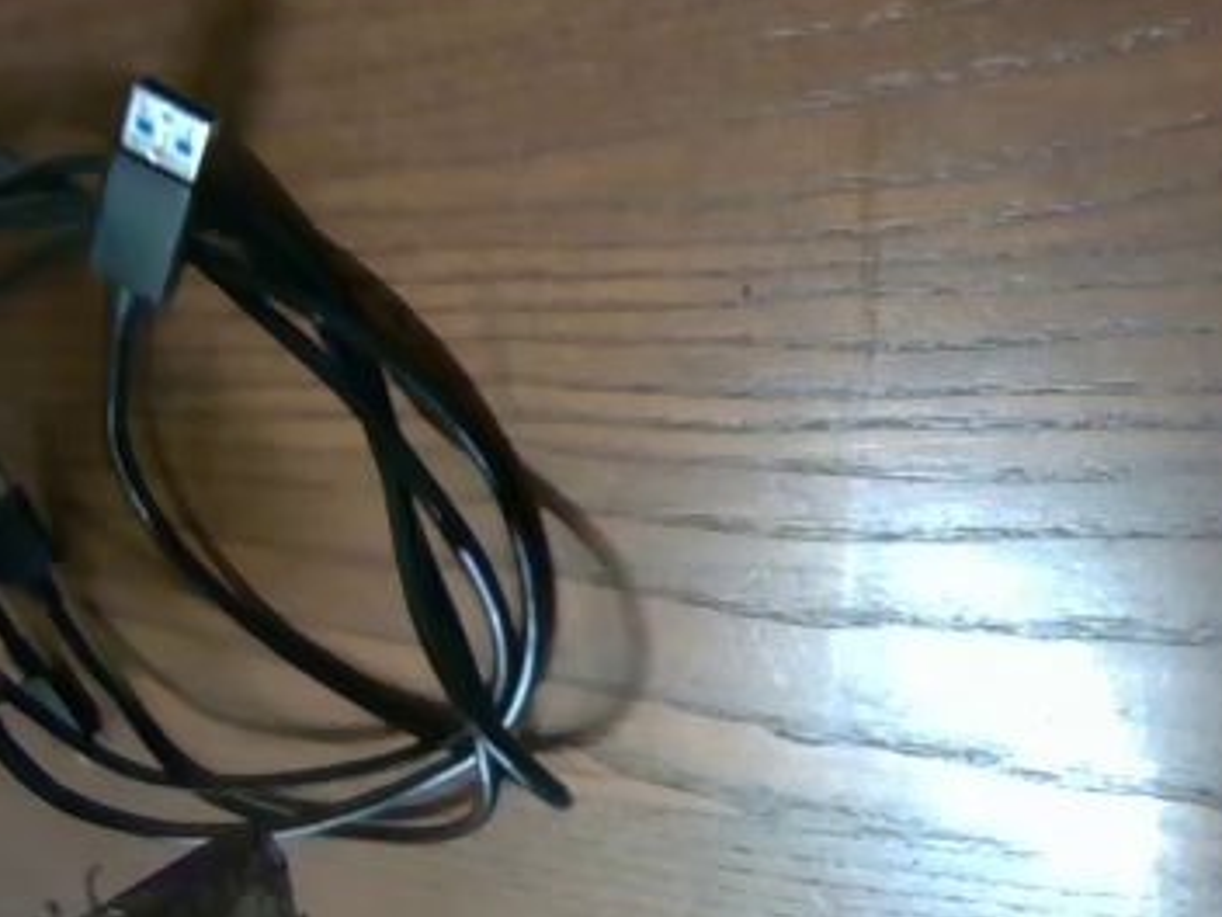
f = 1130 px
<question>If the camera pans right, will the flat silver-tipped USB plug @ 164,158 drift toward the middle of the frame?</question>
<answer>no</answer>
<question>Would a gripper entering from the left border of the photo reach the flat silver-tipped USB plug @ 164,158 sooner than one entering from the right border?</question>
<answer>yes</answer>
